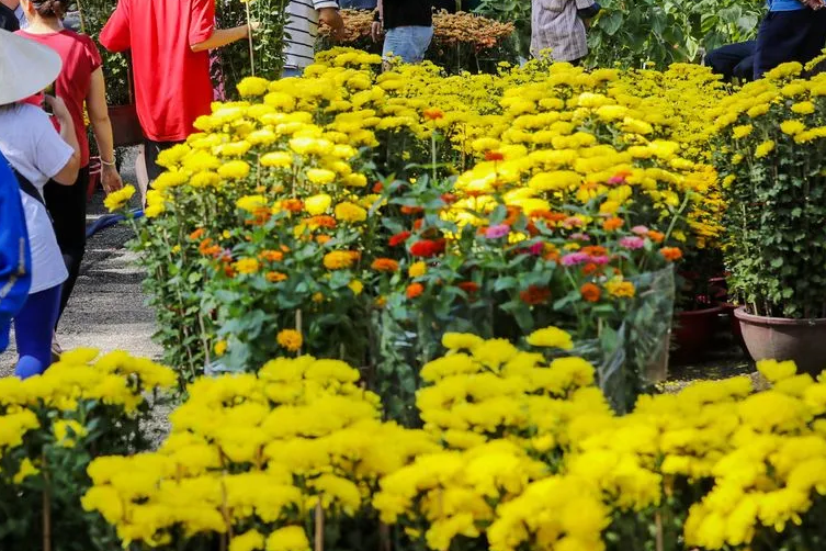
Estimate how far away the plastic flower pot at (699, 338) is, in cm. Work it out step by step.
Edge pixels: (696, 309), (696, 361)
Real span ≈ 21.6 cm
Apparent span = 361 - 309 = 52 px
Focal length ≈ 3740 px
Distance = focal length × real span / apparent span = 3740 × 21.6 / 52 = 1553.5 cm
